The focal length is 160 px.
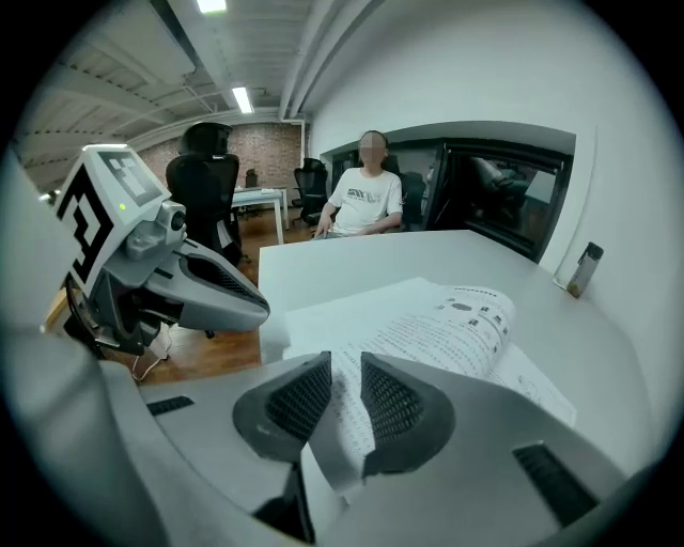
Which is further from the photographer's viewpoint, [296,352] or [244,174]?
[244,174]

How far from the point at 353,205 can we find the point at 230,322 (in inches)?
43.66

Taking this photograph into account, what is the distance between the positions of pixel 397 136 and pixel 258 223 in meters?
2.99

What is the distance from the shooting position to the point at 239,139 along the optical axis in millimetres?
2620

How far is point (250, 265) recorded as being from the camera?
1.70 metres

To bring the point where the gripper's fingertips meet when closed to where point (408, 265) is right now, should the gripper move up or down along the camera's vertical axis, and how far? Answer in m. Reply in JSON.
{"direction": "up", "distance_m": 0.074}

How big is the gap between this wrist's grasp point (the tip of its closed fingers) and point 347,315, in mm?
103

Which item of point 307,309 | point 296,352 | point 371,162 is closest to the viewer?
point 296,352

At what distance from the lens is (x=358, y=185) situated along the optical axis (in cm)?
102.8

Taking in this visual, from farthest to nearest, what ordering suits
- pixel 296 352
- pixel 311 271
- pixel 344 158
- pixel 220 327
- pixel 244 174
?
pixel 244 174 > pixel 344 158 > pixel 311 271 > pixel 296 352 > pixel 220 327

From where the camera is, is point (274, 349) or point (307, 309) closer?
point (274, 349)

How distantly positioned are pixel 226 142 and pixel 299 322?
96.9 cm

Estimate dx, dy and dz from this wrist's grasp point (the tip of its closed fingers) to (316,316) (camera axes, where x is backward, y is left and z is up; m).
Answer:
(-0.102, 0.031, -0.002)

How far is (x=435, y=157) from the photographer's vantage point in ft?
3.39

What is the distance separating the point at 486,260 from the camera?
414mm

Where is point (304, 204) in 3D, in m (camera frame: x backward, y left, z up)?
(-1.696, 0.467, 0.791)

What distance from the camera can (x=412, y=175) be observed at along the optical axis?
52.52 inches

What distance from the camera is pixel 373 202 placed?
1.00 metres

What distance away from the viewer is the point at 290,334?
0.18 meters

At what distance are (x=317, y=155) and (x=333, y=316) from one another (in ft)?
11.68

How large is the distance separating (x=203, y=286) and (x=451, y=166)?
5.193 ft

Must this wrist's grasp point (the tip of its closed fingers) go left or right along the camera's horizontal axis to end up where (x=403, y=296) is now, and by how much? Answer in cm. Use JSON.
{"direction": "right", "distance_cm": 9.9}

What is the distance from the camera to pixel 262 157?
3043 mm

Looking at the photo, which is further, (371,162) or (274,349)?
(371,162)

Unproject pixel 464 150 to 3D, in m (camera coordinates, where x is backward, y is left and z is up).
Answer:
(-0.826, -0.851, 0.897)

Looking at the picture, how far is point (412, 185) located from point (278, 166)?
11.279 ft

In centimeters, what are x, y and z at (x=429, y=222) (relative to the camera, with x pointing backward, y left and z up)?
(-129.3, -73.4, 46.0)
